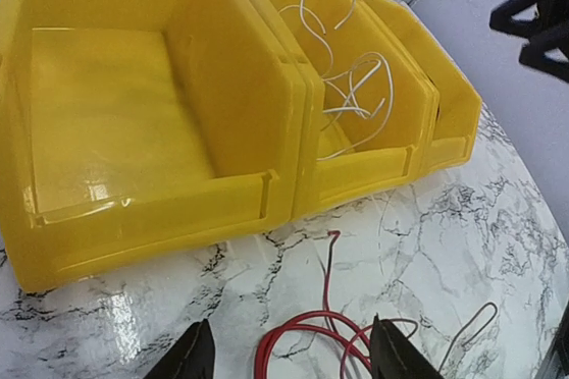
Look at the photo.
Pointing the fingers straight at the yellow plastic three-compartment bin at <150, 102> calls for a shift of 8.3 cm left and 3.8 cm up.
Measured along the approach axis, the fingertips are short of the yellow plastic three-compartment bin at <150, 102> by 12.5 cm.
